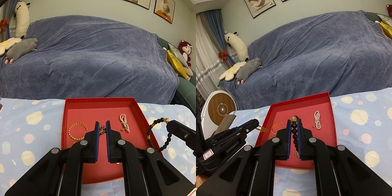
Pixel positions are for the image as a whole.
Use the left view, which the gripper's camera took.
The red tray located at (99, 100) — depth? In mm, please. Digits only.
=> 313
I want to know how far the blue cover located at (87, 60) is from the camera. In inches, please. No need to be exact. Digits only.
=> 28
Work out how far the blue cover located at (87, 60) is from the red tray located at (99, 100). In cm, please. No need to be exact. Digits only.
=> 52
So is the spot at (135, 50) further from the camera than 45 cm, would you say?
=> Yes.
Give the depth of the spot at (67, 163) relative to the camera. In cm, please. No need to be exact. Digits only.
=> 5
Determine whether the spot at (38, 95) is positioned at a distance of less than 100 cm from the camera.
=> Yes.
